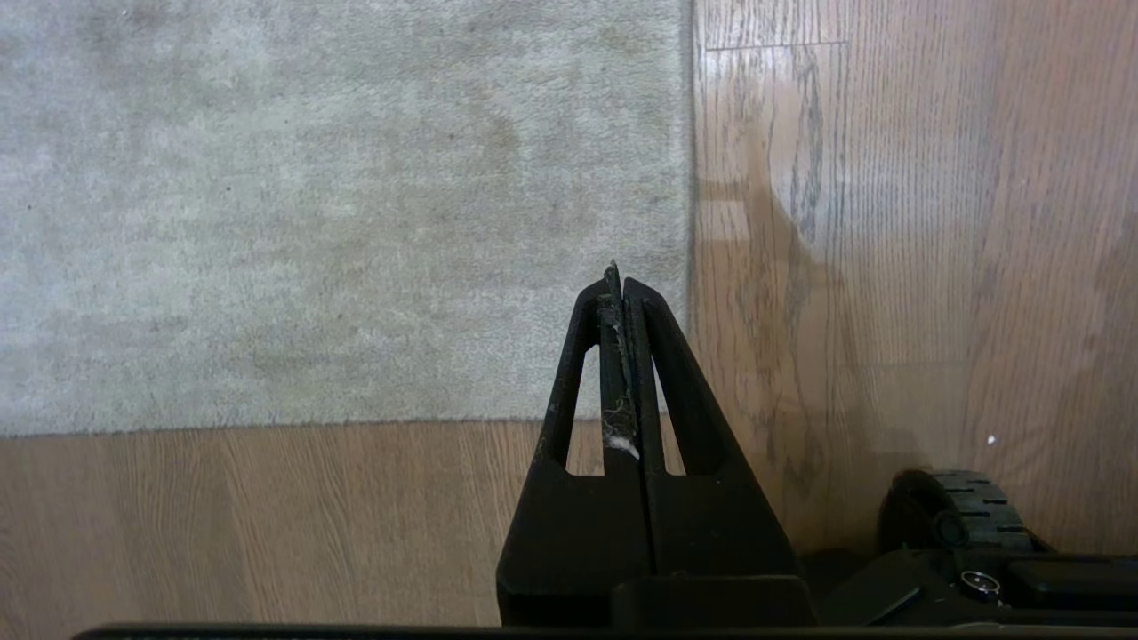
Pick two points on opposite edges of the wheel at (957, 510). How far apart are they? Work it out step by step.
Actual span: about 11.9 cm
Edge pixels: (880, 511), (1015, 510)
Span in the image = sqrt((1015 - 880)^2 + (511 - 510)^2) = 135 px
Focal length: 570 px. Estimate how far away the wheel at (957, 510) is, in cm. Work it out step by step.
Distance = focal length * actual span / span in the image = 570 * 11.9 / 135 = 50.2 cm
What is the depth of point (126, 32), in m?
0.519
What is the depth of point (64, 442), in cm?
61.8
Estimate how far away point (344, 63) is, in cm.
51.7
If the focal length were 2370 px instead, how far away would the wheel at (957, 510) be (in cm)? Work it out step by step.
Distance = focal length * actual span / span in the image = 2370 * 11.9 / 135 = 208.9 cm
